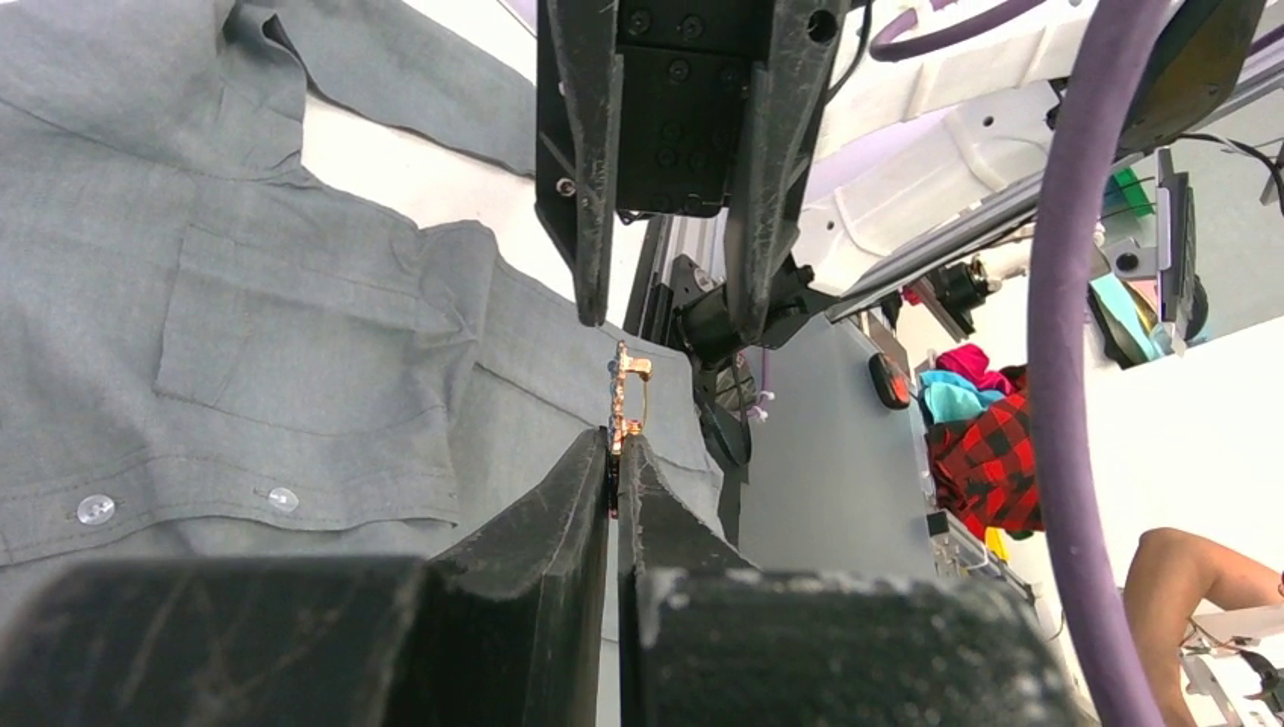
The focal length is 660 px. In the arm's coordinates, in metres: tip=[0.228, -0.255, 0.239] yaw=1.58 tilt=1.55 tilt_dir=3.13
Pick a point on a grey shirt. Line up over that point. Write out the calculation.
Grey shirt: at (300, 385)
Going straight down, the gripper lands at: (266, 635)
Offset right in the image ≈ -0.026 m (measured parallel to the ground, though from here the point appears right of the landing spot)
Offset up in the image ≈ 0.116 m
Image right, in the arm's axes = (cos(yaw), sin(yaw)) = (cos(1.58), sin(1.58)) = (-0.009, 1.000)
Image up, in the arm's axes = (-sin(yaw), cos(yaw)) = (-1.000, -0.009)
Move = offset right × image right + offset up × image up = -0.026 × (-0.009, 1.000) + 0.116 × (-1.000, -0.009) = (-0.116, -0.027) m
New position = tip + move = (0.228, -0.255) + (-0.116, -0.027) = (0.112, -0.282) m
Distance to move = √((-0.116)² + (-0.027)²) = 0.119 m
Lined up before moving (within 0.02 m)? 0.119 ≥ 0.02, so no
